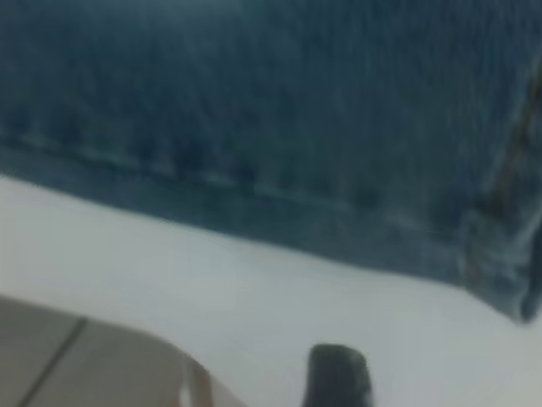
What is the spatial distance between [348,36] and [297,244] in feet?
0.20

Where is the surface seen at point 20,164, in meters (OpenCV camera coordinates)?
(-0.083, -0.013, 0.296)

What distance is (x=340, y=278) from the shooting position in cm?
24.9

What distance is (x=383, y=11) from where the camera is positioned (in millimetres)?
217

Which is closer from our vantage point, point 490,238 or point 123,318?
point 490,238

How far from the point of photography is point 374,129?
0.23 metres

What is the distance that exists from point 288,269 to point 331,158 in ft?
0.13

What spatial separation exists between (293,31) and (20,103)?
4.23 inches

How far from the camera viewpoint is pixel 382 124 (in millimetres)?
226

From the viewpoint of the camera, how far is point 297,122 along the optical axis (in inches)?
9.42

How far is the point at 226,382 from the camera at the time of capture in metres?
0.28

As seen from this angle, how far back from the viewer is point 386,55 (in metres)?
0.22

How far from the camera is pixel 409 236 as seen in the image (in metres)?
0.23

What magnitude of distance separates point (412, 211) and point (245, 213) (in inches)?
2.01

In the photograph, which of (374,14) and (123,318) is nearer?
(374,14)

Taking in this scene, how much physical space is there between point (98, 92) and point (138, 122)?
0.056 ft

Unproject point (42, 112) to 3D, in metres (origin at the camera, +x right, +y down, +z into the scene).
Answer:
(-0.073, -0.029, 0.287)

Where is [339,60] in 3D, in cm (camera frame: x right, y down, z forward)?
(1.7, -3.6, 22.7)

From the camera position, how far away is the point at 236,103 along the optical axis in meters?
0.25

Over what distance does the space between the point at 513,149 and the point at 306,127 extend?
0.05 meters
